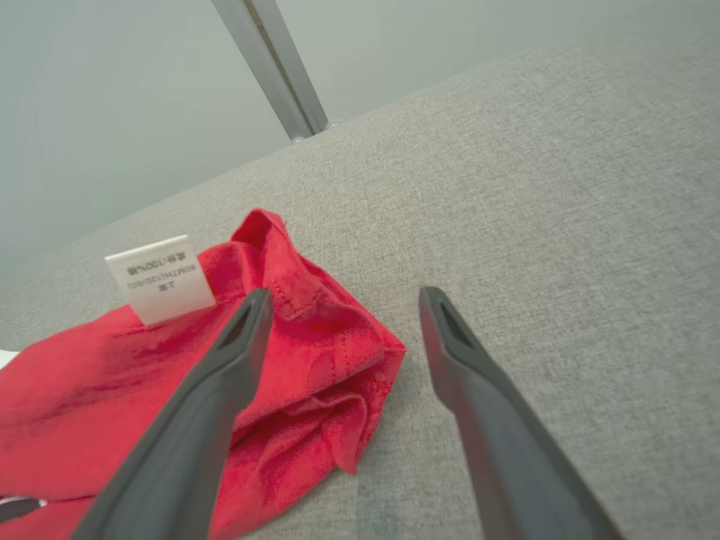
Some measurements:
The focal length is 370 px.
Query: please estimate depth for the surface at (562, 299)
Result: 0.154 metres
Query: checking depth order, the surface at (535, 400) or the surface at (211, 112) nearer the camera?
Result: the surface at (535, 400)
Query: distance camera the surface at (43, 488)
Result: 0.138 metres
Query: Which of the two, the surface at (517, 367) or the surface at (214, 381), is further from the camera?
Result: the surface at (517, 367)
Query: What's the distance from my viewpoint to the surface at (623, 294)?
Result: 0.147 metres
